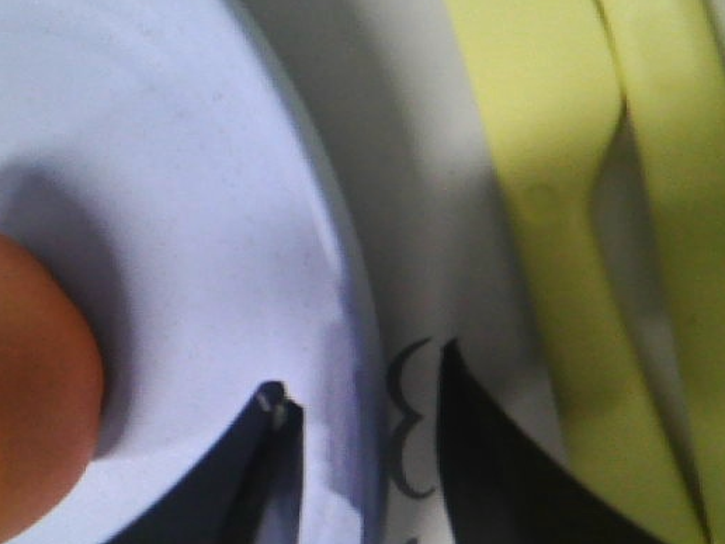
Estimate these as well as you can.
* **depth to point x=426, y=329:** 12.3cm
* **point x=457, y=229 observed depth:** 11.7cm
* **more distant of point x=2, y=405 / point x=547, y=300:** point x=2, y=405
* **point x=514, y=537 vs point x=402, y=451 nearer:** point x=514, y=537
